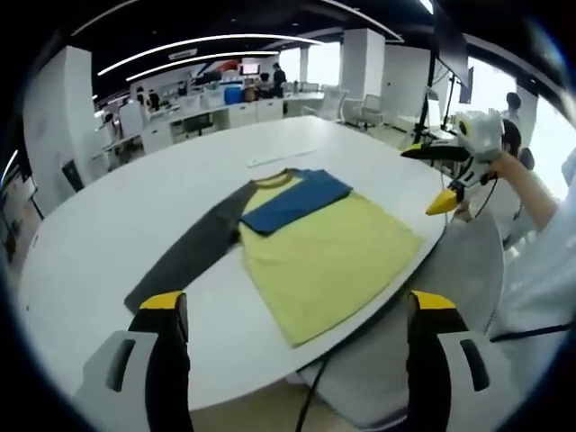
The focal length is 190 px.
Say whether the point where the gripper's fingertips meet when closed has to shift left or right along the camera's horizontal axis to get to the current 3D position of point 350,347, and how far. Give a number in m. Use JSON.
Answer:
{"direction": "right", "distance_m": 0.082}

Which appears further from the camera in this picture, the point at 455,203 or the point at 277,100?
the point at 277,100

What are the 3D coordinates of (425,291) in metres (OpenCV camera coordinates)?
(0.248, 0.149, 0.285)

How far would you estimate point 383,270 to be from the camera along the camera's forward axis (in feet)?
1.07

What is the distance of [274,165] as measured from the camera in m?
0.65

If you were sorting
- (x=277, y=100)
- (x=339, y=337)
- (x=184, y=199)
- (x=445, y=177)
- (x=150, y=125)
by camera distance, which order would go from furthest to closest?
(x=277, y=100)
(x=150, y=125)
(x=445, y=177)
(x=184, y=199)
(x=339, y=337)

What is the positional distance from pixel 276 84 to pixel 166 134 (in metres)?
3.35

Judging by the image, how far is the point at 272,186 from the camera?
534 mm

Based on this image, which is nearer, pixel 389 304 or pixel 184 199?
pixel 389 304

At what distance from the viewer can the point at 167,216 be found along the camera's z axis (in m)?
0.43

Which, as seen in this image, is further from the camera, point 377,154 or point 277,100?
point 277,100

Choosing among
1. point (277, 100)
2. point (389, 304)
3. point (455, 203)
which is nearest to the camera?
point (455, 203)

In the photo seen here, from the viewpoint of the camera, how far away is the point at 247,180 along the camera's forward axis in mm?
568

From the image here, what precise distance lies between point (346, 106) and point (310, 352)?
3781 millimetres

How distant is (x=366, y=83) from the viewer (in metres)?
3.32

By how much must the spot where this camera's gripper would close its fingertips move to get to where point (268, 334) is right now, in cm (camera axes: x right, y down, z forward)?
(-3.9, 12.8, 11.4)

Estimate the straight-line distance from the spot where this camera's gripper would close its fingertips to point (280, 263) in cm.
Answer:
22.1

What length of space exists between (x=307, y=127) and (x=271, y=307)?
1.03m

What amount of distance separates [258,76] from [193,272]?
19.428 ft

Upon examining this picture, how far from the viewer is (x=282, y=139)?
2.841ft

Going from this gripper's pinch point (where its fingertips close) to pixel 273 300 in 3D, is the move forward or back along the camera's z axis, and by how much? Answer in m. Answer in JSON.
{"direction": "forward", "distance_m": 0.158}

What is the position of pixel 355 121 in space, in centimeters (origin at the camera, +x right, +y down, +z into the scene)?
(116.6, -184.1, 338.4)

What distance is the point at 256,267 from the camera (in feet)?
1.08

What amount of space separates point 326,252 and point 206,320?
252mm

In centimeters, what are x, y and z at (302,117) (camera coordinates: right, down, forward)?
(4.4, -71.2, 128.3)

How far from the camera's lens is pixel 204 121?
2.75m

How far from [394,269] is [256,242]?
0.920 feet
